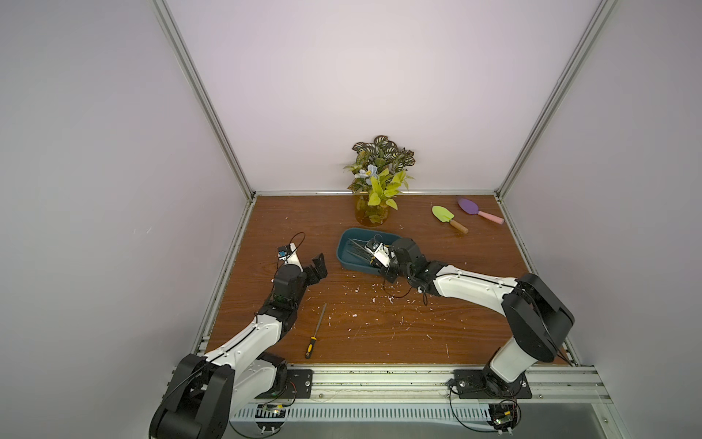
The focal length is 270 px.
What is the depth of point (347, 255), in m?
1.028
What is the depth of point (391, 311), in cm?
88.8
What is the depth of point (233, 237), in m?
1.155
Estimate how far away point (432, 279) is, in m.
0.633
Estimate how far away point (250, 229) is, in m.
1.125
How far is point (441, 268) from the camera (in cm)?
64.8
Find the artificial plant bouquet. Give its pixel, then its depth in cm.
(380, 172), 98.7 cm
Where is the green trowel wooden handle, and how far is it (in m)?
(443, 214), 1.161 m
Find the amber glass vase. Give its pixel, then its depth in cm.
(371, 216), 112.2 cm
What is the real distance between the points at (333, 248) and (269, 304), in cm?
33.8
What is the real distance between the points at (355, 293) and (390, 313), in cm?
13.8
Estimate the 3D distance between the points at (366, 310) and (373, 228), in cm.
35.5
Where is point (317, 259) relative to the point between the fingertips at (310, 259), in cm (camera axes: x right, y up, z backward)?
4.0, 1.4, 8.8
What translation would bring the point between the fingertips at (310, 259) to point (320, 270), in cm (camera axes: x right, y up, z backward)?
4.7, -1.8, 8.7
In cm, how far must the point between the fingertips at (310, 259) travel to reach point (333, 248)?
11.7
